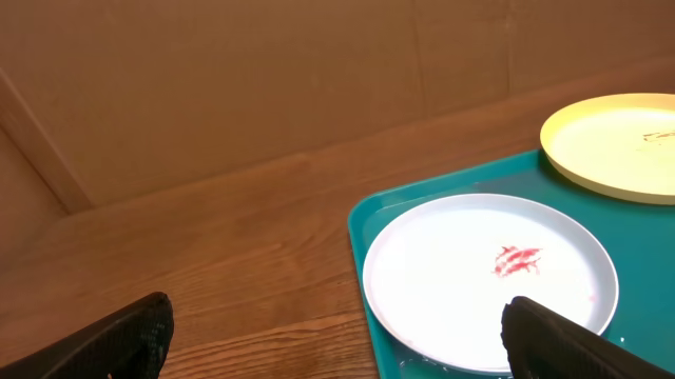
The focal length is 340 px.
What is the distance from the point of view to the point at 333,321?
0.291 metres

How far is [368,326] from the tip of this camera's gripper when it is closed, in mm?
184

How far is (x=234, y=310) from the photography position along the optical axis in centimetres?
33.1

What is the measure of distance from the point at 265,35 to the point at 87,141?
0.367 meters

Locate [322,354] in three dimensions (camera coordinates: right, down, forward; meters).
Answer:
(-0.013, 0.128, 0.268)

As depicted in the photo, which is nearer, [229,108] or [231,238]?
[231,238]

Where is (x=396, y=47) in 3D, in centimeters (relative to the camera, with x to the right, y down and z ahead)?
(9.1, -23.0, 55.0)

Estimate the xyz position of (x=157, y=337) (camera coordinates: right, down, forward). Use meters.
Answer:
(-0.047, 0.038, 0.088)

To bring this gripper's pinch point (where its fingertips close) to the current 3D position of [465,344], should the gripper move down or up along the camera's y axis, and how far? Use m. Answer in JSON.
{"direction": "down", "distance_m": 0.075}

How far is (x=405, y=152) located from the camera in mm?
513

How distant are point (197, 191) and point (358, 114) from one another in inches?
12.14

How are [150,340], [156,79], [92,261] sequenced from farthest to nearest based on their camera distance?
[156,79]
[92,261]
[150,340]

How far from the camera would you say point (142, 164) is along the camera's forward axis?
0.620 m

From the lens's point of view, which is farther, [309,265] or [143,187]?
[143,187]

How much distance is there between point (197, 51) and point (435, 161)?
40.1 cm

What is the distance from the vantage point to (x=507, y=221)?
0.322 metres

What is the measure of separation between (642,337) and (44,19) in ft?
2.529

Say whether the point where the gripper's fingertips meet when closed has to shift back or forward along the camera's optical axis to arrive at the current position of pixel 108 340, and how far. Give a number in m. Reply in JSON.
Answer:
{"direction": "back", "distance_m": 0.026}

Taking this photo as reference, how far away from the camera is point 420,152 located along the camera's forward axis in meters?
0.502

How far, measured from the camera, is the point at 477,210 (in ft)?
1.114

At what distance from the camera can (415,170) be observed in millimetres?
463

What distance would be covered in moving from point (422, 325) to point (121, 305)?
332 millimetres

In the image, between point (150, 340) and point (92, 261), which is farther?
point (92, 261)

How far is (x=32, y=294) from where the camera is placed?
0.452 metres

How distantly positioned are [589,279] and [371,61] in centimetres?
43.2

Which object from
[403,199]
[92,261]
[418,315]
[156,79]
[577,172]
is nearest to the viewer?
[418,315]

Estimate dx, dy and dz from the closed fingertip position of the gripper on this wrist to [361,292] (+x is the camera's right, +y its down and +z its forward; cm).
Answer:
(2.1, 5.8, 21.5)
